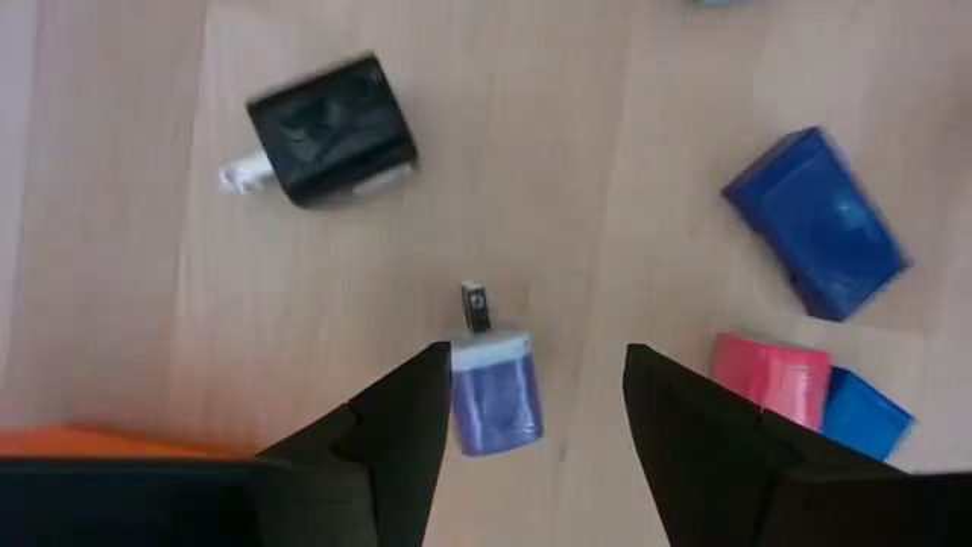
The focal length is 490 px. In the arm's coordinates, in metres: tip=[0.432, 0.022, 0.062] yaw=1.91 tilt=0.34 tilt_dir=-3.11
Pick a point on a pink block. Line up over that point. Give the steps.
Pink block: pixel (767, 385)
Spot straight below the gripper: (511, 340)
Offset right in the image ~ 0.086 m
Offset up in the image ~ -0.018 m
Image right, in the arm's axes = (cos(yaw), sin(yaw)) = (cos(1.91), sin(1.91)) = (-0.333, 0.943)
Image up, in the arm's axes = (-sin(yaw), cos(yaw)) = (-0.943, -0.333)
Move = offset right * image right + offset up * image up = 0.086 * (-0.333, 0.943) + (-0.018) * (-0.943, -0.333) = (-0.012, 0.087) m
Goal = tip + move = (0.432, 0.022) + (-0.012, 0.087) = (0.420, 0.109) m
Length of the move = sqrt((-0.012)**2 + 0.087**2) = 0.088 m
Lined up before moving (within 0.02 m)? 0.088 >= 0.02, so no
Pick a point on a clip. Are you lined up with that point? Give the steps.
Clip: pixel (477, 309)
Spot straight below the gripper: (511, 340)
Offset right in the image ~ -0.009 m
Offset up in the image ~ 0.007 m
Image right, in the arm's axes = (cos(yaw), sin(yaw)) = (cos(1.91), sin(1.91)) = (-0.333, 0.943)
Image up, in the arm's axes = (-sin(yaw), cos(yaw)) = (-0.943, -0.333)
Move = offset right * image right + offset up * image up = -0.009 * (-0.333, 0.943) + 0.007 * (-0.943, -0.333) = (-0.004, -0.011) m
Goal = tip + move = (0.432, 0.022) + (-0.004, -0.011) = (0.428, 0.011) m
Length of the move = sqrt((-0.004)**2 + (-0.011)**2) = 0.012 m
Lined up (within 0.02 m)? 0.012 < 0.02, so yes
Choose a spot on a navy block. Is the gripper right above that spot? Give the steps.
Navy block: pixel (822, 221)
Spot straight below the gripper: (511, 340)
Offset right in the image ~ 0.111 m
Offset up in the image ~ 0.037 m
Image right, in the arm's axes = (cos(yaw), sin(yaw)) = (cos(1.91), sin(1.91)) = (-0.333, 0.943)
Image up, in the arm's axes = (-sin(yaw), cos(yaw)) = (-0.943, -0.333)
Move = offset right * image right + offset up * image up = 0.111 * (-0.333, 0.943) + 0.037 * (-0.943, -0.333) = (-0.072, 0.092) m
Goal = tip + move = (0.432, 0.022) + (-0.072, 0.092) = (0.360, 0.114) m
Length of the move = sqrt((-0.072)**2 + 0.092**2) = 0.117 m
Lined up (within 0.02 m)? 0.117 >= 0.02, so no
